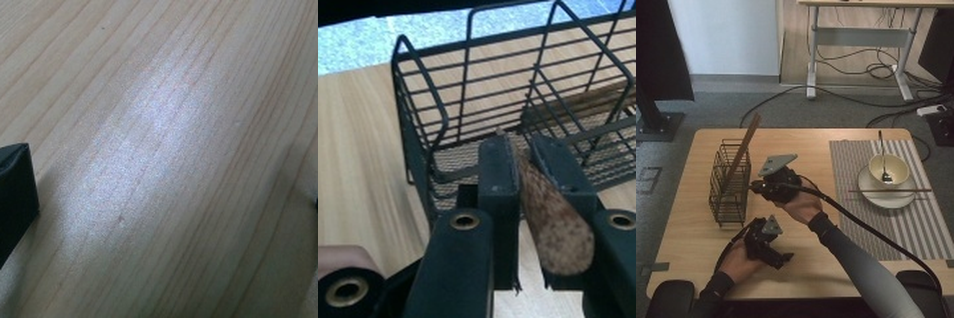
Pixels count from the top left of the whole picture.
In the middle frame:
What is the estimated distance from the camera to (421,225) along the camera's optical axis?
0.278 m

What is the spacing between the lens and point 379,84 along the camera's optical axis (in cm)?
36.4

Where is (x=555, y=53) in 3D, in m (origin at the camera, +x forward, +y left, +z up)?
(0.412, -0.093, 0.126)

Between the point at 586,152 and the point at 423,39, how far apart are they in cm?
121.7

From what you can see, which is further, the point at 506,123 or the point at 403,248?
the point at 506,123

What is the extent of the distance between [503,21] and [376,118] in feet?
3.988

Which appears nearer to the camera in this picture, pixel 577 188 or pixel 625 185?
pixel 577 188

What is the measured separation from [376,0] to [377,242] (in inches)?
41.70

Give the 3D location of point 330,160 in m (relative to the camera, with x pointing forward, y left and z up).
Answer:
(0.307, 0.125, -0.001)

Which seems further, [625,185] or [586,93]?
[625,185]

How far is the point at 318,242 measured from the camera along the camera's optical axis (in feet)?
0.871

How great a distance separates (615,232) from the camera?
6.7 centimetres

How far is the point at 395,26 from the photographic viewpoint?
1.386m

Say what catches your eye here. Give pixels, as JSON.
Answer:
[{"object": "brown speckled wooden utensil", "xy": [558, 219]}, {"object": "black wire basket", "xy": [534, 72]}]

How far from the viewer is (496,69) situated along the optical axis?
15.32 inches

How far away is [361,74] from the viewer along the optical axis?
1.216 ft

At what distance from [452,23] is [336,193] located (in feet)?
4.075

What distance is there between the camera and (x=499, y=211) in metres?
0.080
